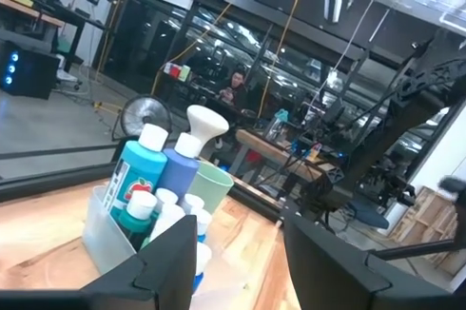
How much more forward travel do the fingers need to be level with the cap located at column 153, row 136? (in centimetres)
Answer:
23.3
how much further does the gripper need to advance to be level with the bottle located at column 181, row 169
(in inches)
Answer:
9.8
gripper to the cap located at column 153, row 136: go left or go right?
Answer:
left
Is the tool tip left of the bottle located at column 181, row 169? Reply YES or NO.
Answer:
NO
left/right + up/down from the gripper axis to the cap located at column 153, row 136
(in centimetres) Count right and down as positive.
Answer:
(-8.1, 2.1)
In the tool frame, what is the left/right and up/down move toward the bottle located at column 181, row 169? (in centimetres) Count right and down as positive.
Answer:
(-5.5, 6.5)
